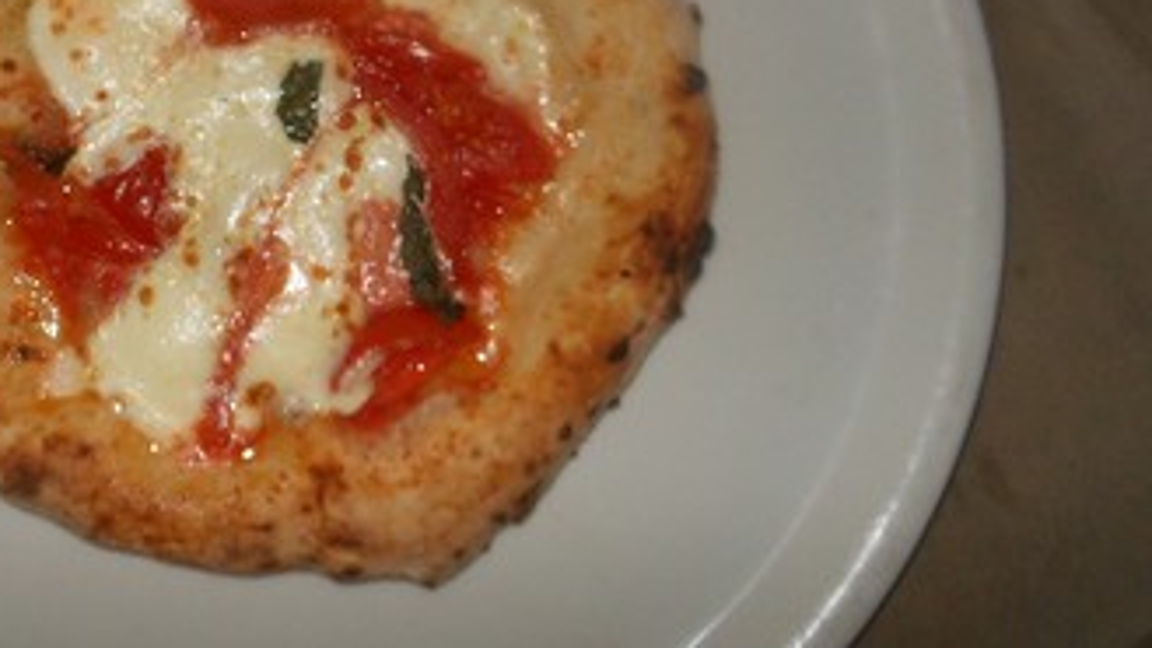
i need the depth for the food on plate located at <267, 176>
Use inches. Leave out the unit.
17.9
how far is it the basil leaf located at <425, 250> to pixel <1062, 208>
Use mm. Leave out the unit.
165
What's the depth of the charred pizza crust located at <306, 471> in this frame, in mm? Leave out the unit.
453
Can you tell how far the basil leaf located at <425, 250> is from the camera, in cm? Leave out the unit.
45.1
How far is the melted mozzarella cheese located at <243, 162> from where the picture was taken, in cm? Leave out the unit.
45.6
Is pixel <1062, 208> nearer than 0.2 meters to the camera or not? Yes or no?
no
